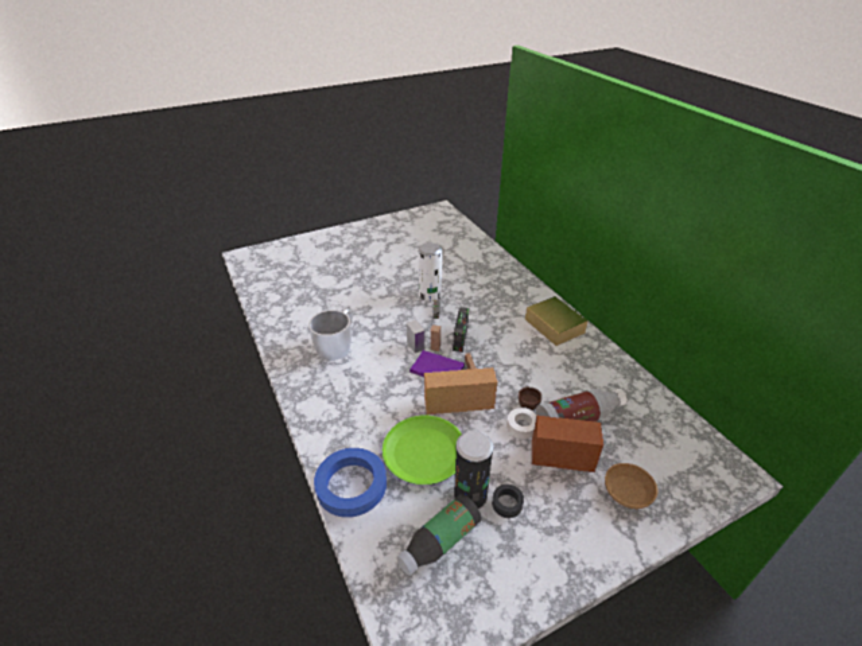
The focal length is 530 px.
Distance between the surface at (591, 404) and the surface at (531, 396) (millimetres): 121
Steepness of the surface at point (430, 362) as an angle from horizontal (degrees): 0
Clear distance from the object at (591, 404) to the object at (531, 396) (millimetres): 17
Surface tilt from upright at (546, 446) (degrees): 1
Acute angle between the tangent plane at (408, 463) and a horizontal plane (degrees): 0
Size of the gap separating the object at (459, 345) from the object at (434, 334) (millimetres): 27
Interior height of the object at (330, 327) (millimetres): 65
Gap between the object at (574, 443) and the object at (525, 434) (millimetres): 11
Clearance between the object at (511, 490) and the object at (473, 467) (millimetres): 8
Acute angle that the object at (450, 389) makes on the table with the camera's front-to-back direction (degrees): 84
